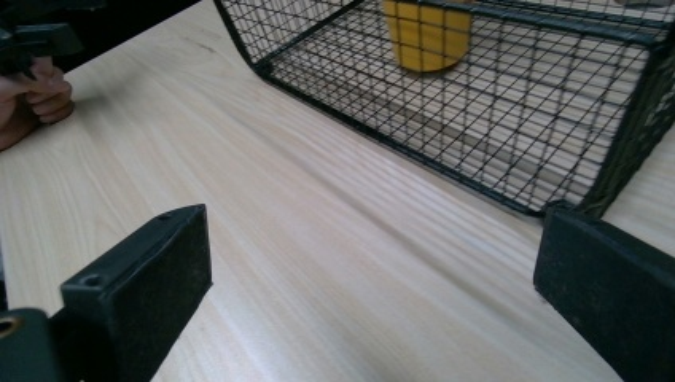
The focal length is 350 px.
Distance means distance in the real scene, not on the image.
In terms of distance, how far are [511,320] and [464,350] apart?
0.026m

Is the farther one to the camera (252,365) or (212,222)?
(212,222)

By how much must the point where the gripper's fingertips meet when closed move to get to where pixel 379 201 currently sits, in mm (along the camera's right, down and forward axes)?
(18, 0, 103)

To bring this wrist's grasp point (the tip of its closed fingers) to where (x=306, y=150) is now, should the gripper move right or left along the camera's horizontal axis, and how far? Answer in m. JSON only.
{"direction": "left", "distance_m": 0.032}

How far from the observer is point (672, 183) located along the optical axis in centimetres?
17.7

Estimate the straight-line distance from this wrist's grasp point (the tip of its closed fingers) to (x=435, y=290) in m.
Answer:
0.084

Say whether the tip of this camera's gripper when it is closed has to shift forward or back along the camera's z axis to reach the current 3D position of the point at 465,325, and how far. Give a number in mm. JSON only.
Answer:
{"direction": "forward", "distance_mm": 46}

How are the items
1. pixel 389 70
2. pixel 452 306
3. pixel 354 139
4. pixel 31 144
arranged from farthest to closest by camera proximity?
pixel 31 144, pixel 389 70, pixel 354 139, pixel 452 306

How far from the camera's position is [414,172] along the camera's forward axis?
0.223 metres

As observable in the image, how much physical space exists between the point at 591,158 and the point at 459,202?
0.079m

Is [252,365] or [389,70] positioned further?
[389,70]

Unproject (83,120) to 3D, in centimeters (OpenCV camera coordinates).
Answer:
(-28.5, -7.9, 38.6)

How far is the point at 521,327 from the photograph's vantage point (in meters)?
0.152

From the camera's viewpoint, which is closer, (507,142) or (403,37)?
(507,142)

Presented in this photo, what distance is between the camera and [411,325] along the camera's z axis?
0.164 meters

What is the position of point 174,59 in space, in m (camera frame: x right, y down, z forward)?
(-0.205, -0.165, 0.434)

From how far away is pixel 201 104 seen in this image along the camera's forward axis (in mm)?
346

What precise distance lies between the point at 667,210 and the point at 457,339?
12.4 cm

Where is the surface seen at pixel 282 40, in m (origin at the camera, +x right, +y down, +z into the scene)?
(-0.062, -0.172, 0.396)

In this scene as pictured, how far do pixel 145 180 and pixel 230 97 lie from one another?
4.43 inches

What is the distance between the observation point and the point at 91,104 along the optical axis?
0.410 metres

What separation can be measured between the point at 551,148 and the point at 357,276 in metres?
0.139

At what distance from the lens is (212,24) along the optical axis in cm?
48.0

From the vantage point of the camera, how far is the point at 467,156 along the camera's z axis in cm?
21.6

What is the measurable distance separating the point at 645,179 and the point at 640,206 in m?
0.019

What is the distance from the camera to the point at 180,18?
0.532 meters

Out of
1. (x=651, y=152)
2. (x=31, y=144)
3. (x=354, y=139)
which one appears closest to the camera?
(x=651, y=152)
